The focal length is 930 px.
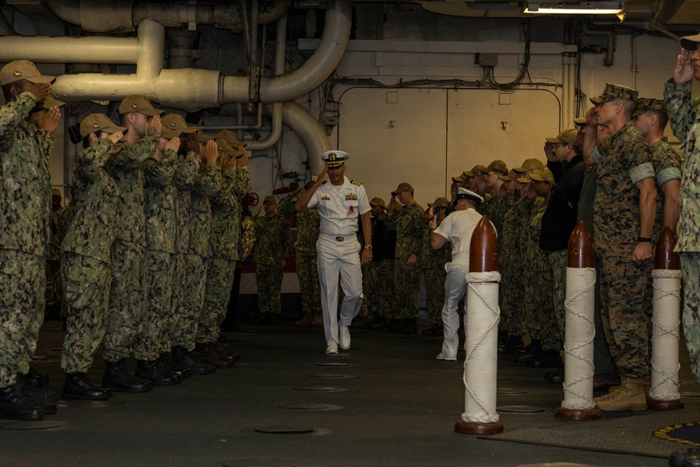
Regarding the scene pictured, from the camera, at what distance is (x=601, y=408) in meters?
4.97

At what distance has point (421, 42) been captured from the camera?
46.2 ft

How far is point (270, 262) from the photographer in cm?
1303

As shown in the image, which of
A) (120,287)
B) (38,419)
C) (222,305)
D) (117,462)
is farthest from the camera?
(222,305)

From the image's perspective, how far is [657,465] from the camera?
3585 mm

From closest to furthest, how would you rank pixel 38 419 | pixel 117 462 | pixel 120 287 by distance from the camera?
pixel 117 462 < pixel 38 419 < pixel 120 287

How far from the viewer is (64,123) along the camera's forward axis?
13.8 metres

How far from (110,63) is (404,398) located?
865cm

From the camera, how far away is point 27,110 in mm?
4458

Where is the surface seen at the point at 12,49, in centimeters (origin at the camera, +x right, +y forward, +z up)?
(-448, 1239, 245)

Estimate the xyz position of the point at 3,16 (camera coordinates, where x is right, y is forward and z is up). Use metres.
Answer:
(-4.86, 13.07, 3.05)

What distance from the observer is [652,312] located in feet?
17.0

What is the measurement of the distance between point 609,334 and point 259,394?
6.78 ft

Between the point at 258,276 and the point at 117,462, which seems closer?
the point at 117,462

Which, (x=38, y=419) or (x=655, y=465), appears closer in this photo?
(x=655, y=465)

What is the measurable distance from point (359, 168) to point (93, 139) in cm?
928

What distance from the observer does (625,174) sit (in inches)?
203

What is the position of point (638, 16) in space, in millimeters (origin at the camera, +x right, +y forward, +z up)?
(4135, 13414, 3118)

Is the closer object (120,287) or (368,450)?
(368,450)

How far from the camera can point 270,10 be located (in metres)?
12.9

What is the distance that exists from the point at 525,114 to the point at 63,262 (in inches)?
407

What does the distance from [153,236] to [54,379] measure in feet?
4.04

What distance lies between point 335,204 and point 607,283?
11.7ft
